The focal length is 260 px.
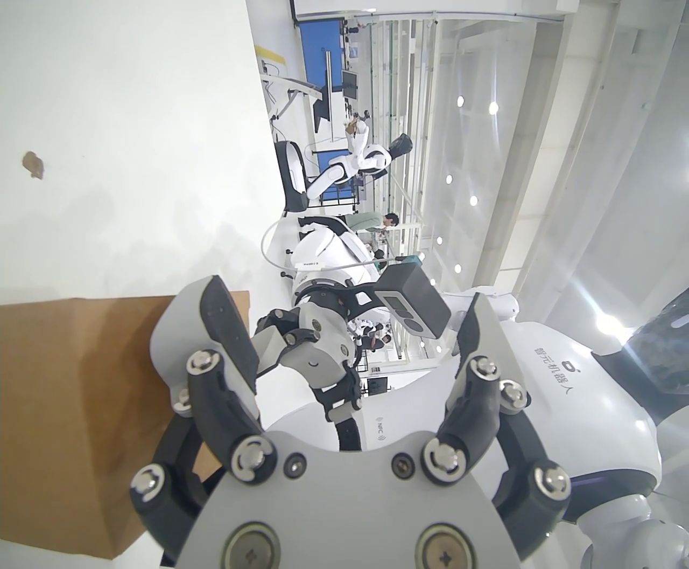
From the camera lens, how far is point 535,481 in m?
0.063

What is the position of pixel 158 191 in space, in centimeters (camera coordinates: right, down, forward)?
(-16.7, -8.1, 21.5)

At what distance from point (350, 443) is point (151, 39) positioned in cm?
39.3

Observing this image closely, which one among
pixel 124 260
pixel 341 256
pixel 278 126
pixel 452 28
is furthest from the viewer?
pixel 452 28

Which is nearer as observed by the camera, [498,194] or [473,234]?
[498,194]

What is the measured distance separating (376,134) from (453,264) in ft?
12.674

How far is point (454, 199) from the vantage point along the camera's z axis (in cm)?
635.1

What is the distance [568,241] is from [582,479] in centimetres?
553.5

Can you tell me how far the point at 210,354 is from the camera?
0.279 feet

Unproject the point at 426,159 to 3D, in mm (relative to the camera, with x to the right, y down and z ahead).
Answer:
(1822, -3064, 6213)

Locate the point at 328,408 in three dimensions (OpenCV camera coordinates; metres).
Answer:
(-0.020, 0.113, 0.232)

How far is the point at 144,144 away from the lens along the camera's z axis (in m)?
0.200

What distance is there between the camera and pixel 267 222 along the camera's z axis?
0.528 metres

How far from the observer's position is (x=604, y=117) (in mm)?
3315

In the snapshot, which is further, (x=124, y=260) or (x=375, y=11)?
(x=375, y=11)

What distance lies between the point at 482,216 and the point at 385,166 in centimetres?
421.1

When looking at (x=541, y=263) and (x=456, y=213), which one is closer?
(x=541, y=263)

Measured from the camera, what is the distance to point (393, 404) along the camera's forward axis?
1.530 feet

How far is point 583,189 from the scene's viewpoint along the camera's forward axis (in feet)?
12.928

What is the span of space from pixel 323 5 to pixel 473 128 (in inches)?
139.07

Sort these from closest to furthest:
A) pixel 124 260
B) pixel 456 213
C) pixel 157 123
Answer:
pixel 124 260 → pixel 157 123 → pixel 456 213

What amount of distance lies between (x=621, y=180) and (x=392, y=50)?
4.927 m

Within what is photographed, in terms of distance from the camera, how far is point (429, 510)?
0.053 metres
